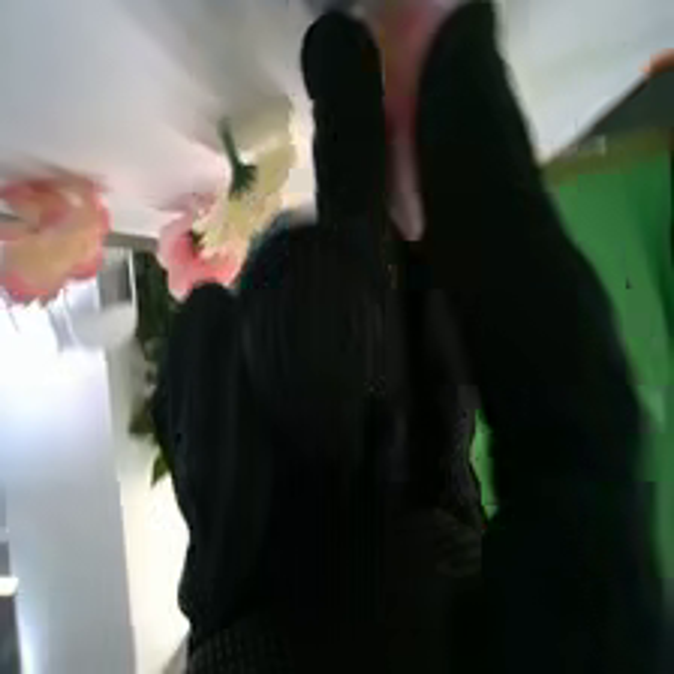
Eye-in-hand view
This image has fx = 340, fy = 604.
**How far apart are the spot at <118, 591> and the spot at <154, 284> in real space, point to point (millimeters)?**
1314 millimeters

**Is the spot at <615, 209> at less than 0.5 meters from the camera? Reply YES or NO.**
NO

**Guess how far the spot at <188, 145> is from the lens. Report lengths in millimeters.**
145 millimeters

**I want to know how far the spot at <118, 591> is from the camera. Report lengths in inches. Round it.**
99 inches

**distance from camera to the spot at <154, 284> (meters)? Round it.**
2.51 meters

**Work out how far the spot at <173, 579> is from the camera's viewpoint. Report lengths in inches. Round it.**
118 inches

